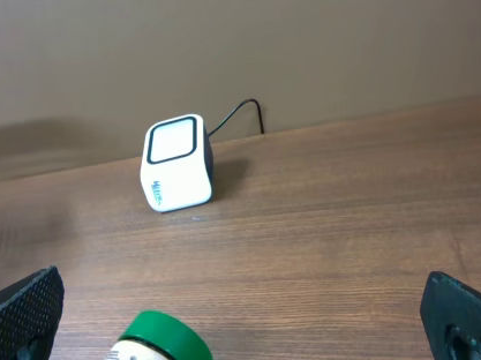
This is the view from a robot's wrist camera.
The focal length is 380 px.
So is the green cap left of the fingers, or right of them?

left

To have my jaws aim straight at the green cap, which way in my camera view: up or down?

down

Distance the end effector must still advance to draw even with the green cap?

roughly 10.1 centimetres

